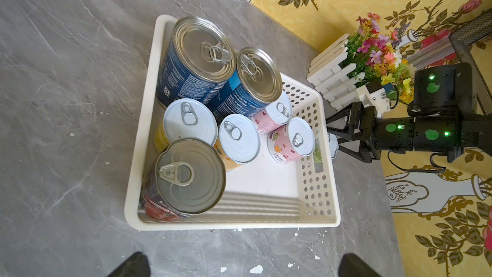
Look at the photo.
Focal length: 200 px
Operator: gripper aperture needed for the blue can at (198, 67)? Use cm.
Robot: about 8.2 cm
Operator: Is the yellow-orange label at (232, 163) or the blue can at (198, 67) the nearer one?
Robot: the blue can
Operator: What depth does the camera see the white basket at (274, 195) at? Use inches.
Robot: about 15.6 in
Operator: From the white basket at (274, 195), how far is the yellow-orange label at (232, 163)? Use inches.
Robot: about 5.4 in
